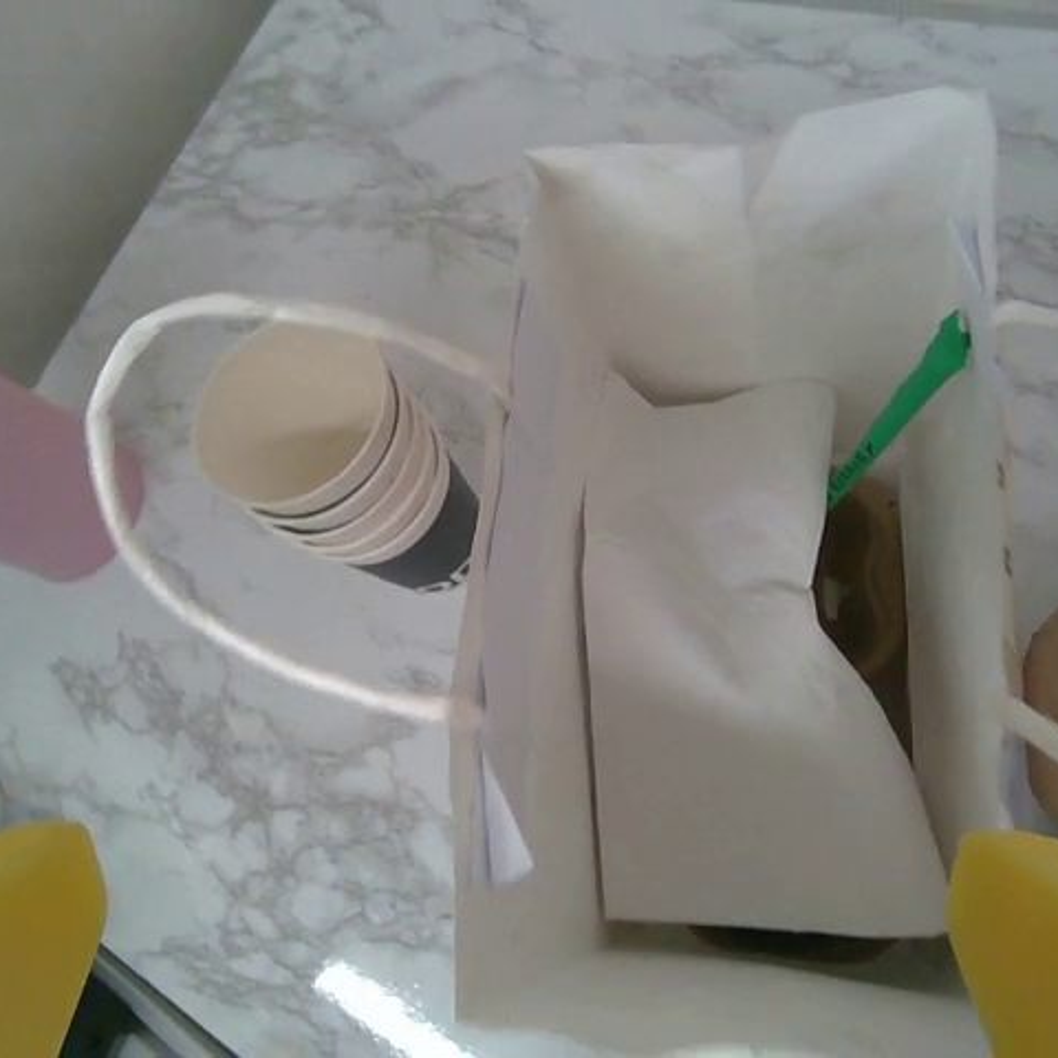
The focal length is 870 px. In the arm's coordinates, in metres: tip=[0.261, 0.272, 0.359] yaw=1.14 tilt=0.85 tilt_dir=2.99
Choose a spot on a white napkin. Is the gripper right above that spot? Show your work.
White napkin: at (757, 803)
Where the gripper would land: (714, 879)
Gap right in the image ≈ 0.015 m
Gap up in the image ≈ 0.022 m
Image right, in the arm's axes = (cos(yaw), sin(yaw)) = (cos(1.14), sin(1.14)) = (0.418, 0.909)
Image up, in the arm's axes = (-sin(yaw), cos(yaw)) = (-0.909, 0.418)
Move = gap right × image right + gap up × image up = 0.015 × (0.418, 0.909) + 0.022 × (-0.909, 0.418) = (-0.014, 0.023) m
Goal = tip + move = (0.261, 0.272) + (-0.014, 0.023) = (0.247, 0.295) m
Length of the move = √((-0.014)² + 0.023²) = 0.027 m
Lined up (within 0.02 m)? 0.027 ≥ 0.02, so no
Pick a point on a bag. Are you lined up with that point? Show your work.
Bag: at (708, 274)
Where the gripper would land: (714, 879)
Gap right in the image ≈ 0.018 m
Gap up in the image ≈ 0.167 m
Image right, in the arm's axes = (cos(yaw), sin(yaw)) = (cos(1.14), sin(1.14)) = (0.418, 0.909)
Image up, in the arm's axes = (-sin(yaw), cos(yaw)) = (-0.909, 0.418)
Move = gap right × image right + gap up × image up = 0.018 × (0.418, 0.909) + 0.167 × (-0.909, 0.418) = (-0.144, 0.086) m
Goal = tip + move = (0.261, 0.272) + (-0.144, 0.086) = (0.117, 0.358) m
Length of the move = √((-0.144)² + 0.086²) = 0.168 m
Lined up (within 0.02 m)? 0.168 ≥ 0.02, so no
